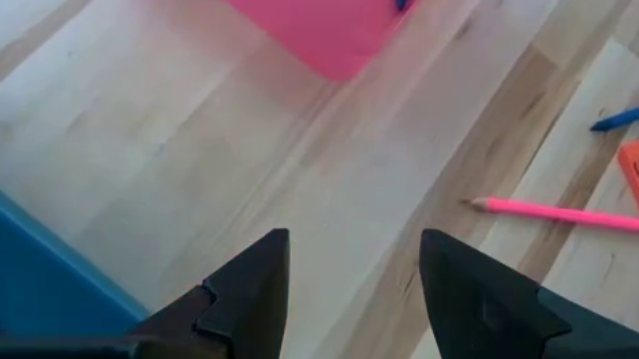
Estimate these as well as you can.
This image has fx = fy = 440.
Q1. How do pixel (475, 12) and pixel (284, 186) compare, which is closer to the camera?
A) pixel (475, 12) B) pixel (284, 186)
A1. B

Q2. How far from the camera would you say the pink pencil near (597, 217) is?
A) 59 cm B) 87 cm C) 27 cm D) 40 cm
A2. C

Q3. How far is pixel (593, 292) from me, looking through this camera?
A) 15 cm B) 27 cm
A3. B

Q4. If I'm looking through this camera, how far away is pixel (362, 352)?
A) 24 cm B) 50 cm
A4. A

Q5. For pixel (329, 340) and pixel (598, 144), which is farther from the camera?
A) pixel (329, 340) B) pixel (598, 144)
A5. B

